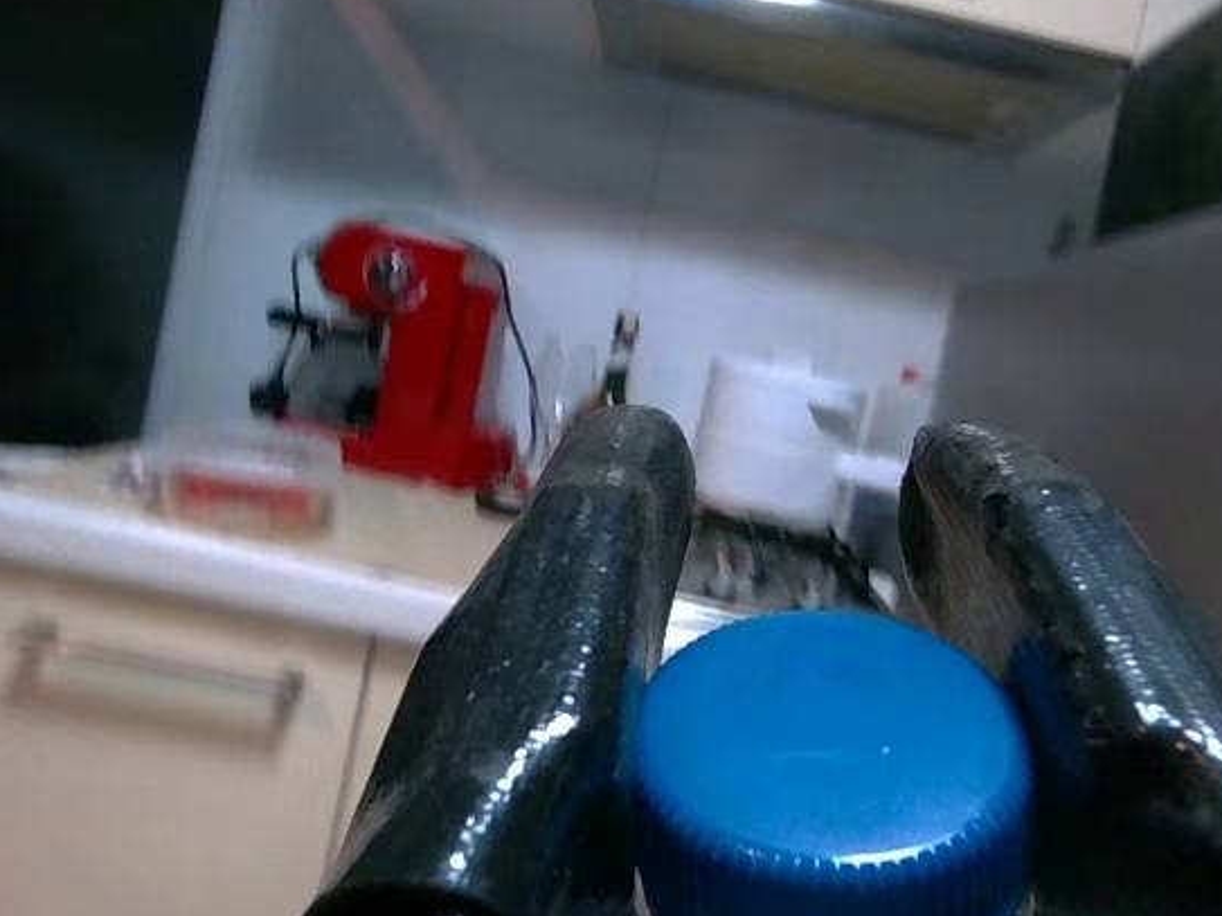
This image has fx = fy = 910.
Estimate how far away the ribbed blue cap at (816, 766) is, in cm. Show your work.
Actual span ~ 2.6 cm
Edge pixels: (638, 766), (1027, 766)
Span in pixels = 1027 - 638 = 389 px
Depth = focal length * actual span / span in pixels = 910 * 2.6 / 389 = 6.1 cm
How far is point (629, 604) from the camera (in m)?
0.07
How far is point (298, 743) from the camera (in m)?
0.70
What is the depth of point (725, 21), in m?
1.04
